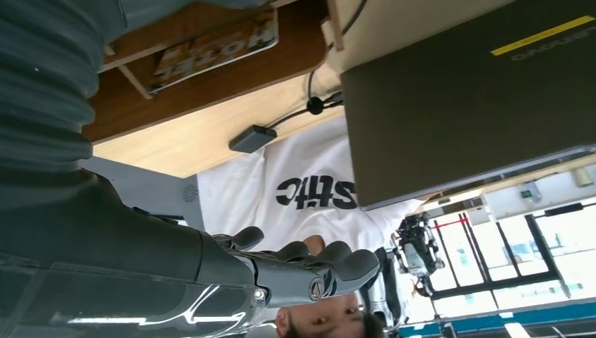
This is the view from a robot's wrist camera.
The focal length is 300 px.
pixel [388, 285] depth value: 1.92 m
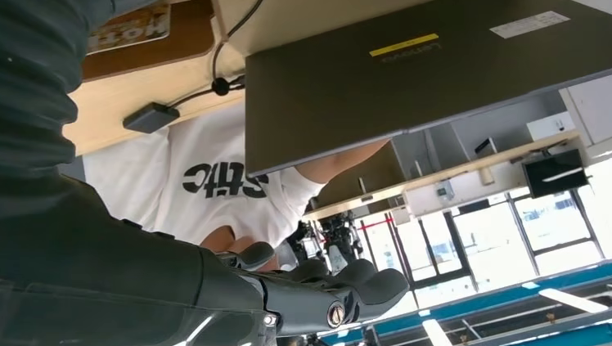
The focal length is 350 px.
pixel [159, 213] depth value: 0.66 m
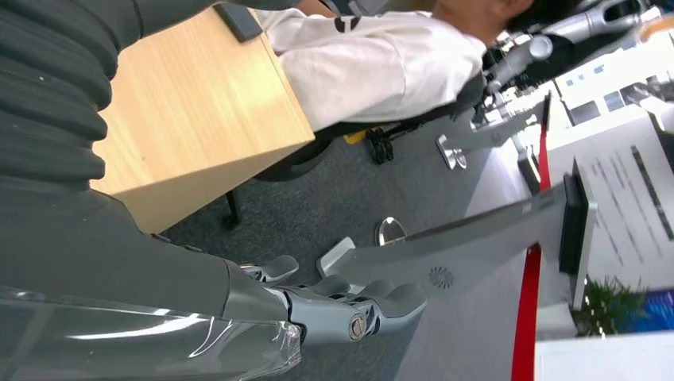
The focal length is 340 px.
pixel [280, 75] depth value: 0.52 m
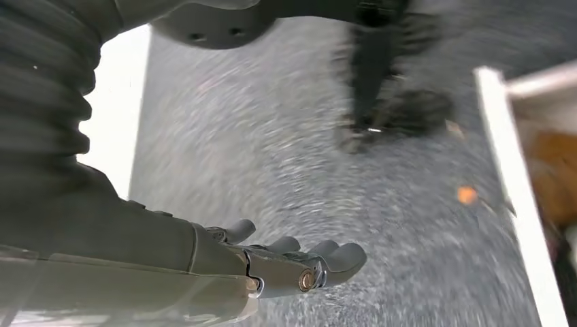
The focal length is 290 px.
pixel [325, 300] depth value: 0.54 m
